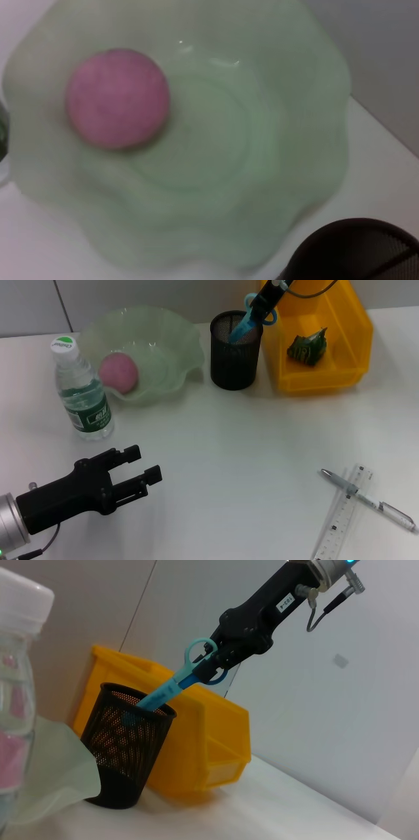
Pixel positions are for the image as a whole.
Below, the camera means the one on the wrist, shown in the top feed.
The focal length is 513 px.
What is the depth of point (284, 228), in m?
0.336
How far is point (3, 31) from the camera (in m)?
0.388
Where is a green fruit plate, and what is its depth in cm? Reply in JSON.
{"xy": [261, 102], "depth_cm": 38.1}
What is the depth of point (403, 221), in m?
0.364
